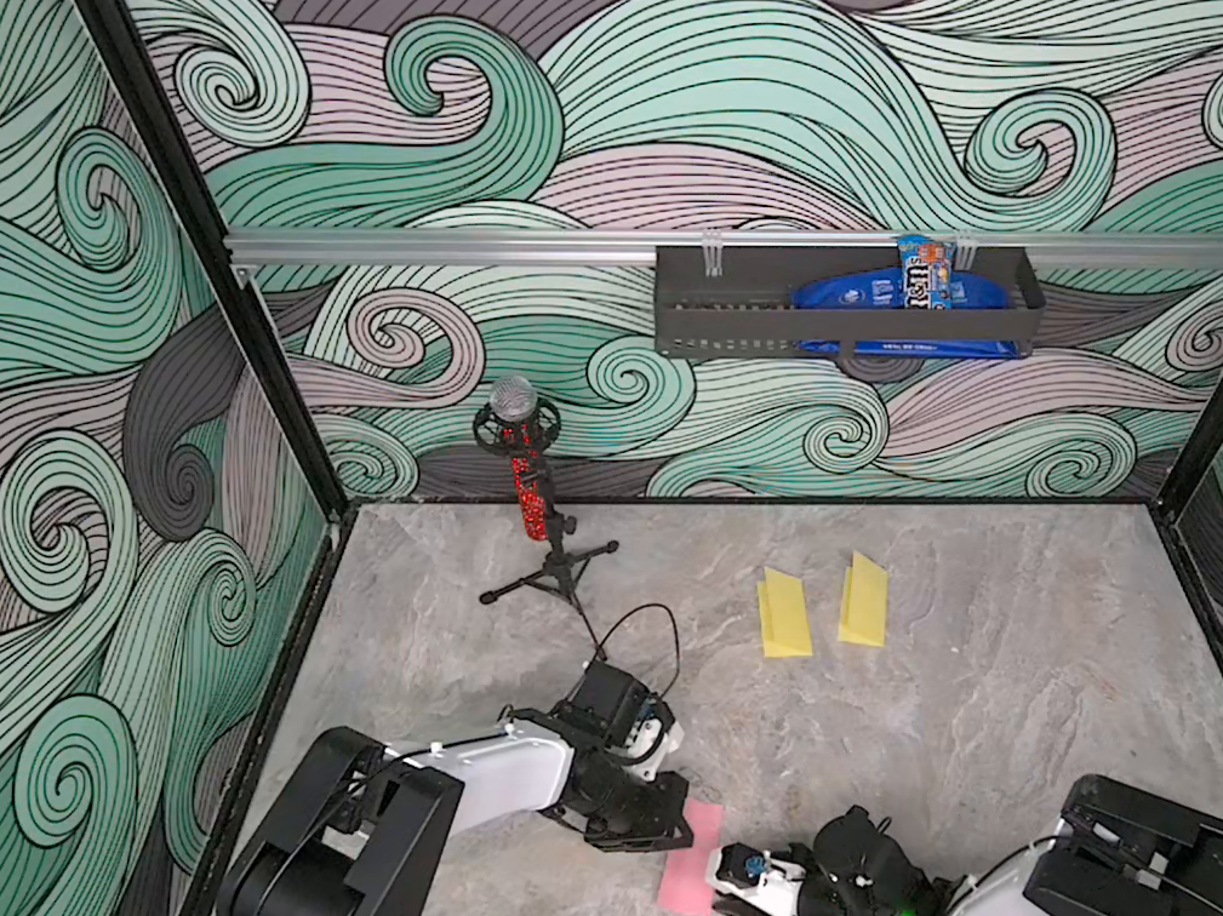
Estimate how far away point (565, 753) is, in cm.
67.6
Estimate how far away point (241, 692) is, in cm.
104.5
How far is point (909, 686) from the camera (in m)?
1.046
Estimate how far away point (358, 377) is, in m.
1.132
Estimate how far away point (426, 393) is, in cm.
113.9
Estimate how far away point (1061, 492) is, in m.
1.279
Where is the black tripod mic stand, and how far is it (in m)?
(527, 425), 0.977 m
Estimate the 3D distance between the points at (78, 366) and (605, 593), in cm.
59.3
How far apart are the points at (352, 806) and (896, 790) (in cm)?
60.3
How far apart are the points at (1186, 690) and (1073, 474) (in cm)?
35.7
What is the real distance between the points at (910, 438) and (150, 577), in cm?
91.4
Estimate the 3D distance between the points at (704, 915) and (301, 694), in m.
0.544
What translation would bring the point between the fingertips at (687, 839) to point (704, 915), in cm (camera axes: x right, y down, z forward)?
1.8, 5.9, -5.3
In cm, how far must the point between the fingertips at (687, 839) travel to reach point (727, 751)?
11.4
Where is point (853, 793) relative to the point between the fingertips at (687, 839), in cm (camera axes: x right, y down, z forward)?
17.9, -3.7, 4.4
